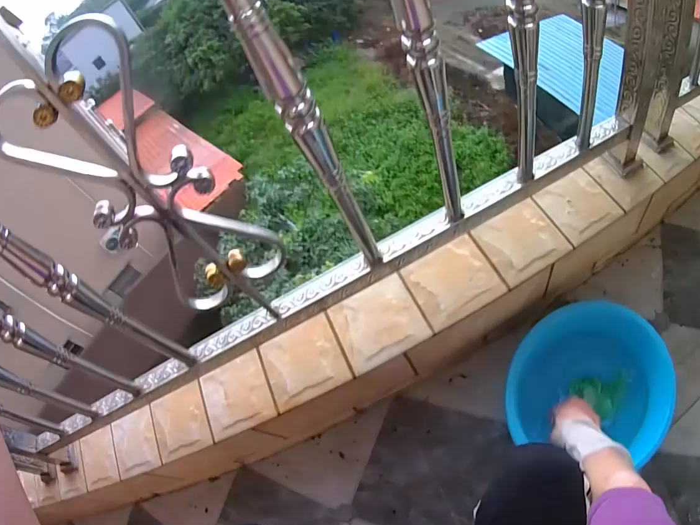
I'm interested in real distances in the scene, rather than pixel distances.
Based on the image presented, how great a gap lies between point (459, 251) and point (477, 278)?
0.063 metres

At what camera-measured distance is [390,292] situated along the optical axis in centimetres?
67.4

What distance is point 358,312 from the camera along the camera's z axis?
26.45 inches

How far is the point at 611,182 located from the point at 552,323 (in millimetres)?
320

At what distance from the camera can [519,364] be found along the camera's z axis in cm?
61.4

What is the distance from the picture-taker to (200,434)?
0.643 metres

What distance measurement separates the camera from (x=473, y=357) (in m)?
0.751

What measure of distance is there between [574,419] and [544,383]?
0.107 m

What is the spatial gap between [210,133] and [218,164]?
11.260 feet

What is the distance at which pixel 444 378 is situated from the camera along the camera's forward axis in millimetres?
747

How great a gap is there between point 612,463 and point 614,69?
628 millimetres

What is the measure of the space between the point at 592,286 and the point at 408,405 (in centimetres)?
49.0

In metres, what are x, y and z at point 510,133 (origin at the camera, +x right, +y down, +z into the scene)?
(4.407, -3.562, 9.422)

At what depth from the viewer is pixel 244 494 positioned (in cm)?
72.7

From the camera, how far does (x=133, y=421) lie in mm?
694

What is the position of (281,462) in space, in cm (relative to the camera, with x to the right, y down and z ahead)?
(-15.4, 44.7, 76.3)

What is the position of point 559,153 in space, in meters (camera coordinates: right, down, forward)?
(0.355, -0.187, 0.560)

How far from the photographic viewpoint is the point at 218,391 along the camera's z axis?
2.215 feet
